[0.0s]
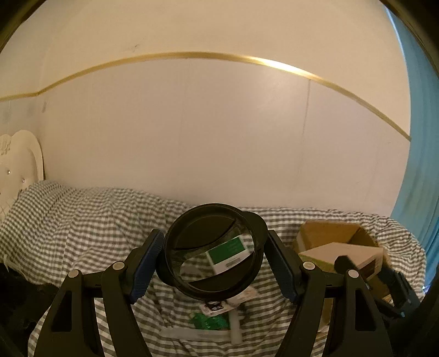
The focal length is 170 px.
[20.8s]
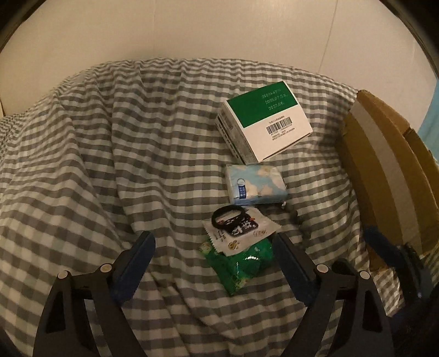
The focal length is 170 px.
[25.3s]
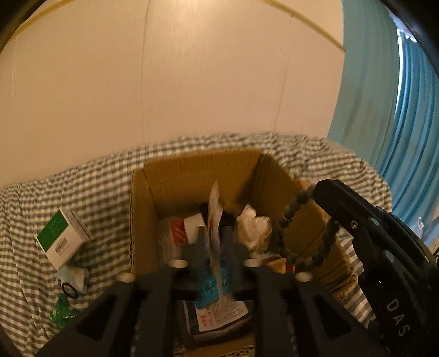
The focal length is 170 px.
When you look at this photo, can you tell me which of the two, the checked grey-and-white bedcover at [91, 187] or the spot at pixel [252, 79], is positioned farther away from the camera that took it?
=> The spot at pixel [252, 79]
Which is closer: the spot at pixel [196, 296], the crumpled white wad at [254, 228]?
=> The spot at pixel [196, 296]
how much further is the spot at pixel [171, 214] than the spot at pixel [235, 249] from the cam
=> 17.3 cm
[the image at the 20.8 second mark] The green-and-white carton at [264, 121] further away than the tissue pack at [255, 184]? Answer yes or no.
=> No
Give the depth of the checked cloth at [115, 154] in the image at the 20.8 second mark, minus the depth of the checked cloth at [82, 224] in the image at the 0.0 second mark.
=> -16.8 cm
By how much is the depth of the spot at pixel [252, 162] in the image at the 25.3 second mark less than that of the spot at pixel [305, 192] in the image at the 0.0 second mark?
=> 22.8 cm
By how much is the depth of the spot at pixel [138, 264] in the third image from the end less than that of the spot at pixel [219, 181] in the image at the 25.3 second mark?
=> 18.7 cm
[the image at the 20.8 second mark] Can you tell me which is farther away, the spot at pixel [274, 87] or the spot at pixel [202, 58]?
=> The spot at pixel [202, 58]
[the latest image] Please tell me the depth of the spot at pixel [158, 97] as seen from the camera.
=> 28.7 cm
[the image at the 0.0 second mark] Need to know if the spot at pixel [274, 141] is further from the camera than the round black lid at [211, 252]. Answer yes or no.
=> Yes
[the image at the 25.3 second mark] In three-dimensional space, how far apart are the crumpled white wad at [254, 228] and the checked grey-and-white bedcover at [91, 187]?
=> 29.8 cm
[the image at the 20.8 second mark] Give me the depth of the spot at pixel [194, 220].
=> 17.5 cm
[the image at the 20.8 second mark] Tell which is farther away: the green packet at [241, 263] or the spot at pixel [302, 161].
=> The spot at pixel [302, 161]
